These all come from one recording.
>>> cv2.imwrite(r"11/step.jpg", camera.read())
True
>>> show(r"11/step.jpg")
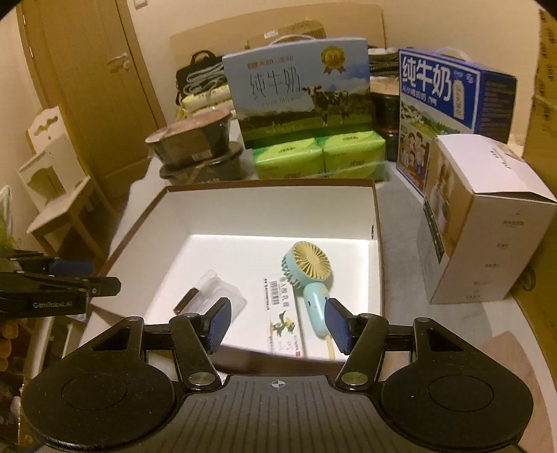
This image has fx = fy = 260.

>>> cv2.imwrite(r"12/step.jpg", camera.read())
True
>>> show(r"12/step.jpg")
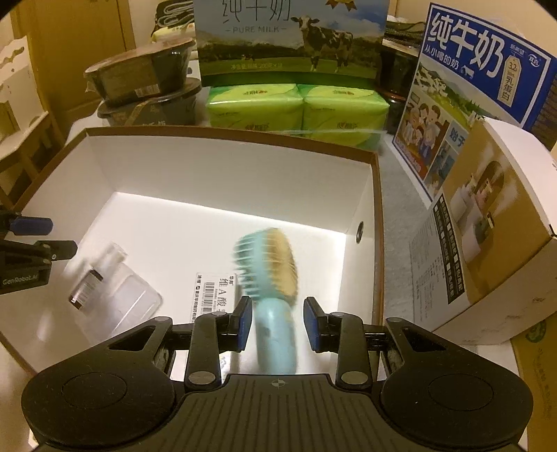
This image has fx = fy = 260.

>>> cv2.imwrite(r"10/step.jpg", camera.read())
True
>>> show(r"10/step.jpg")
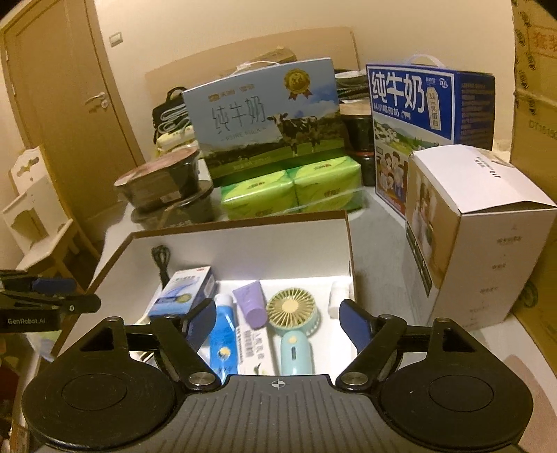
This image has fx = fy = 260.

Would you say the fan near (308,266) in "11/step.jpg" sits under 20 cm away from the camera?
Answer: no
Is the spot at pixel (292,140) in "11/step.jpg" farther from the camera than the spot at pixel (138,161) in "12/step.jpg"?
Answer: yes
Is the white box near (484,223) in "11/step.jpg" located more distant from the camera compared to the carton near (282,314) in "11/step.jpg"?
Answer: no
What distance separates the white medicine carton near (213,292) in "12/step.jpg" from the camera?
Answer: approx. 22.5 cm
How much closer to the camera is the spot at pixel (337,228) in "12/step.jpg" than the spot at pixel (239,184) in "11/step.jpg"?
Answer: 9.7 cm
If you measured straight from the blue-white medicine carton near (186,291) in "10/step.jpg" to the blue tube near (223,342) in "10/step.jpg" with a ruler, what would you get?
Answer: approx. 8.6 cm
